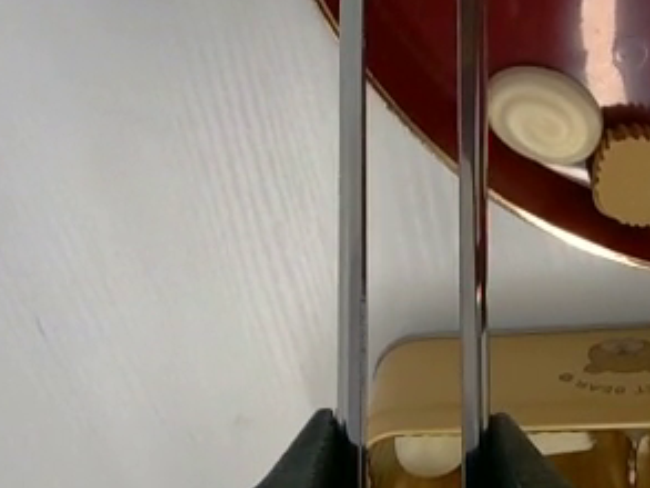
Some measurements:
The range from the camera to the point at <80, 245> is 32.9 centimeters.
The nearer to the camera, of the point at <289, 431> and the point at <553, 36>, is the point at <553, 36>.
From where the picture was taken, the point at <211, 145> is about 30.2 centimeters away.
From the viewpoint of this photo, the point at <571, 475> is 28.7 centimeters away.
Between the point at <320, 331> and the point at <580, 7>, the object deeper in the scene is the point at <320, 331>.
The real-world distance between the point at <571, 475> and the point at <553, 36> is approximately 14.5 centimeters.
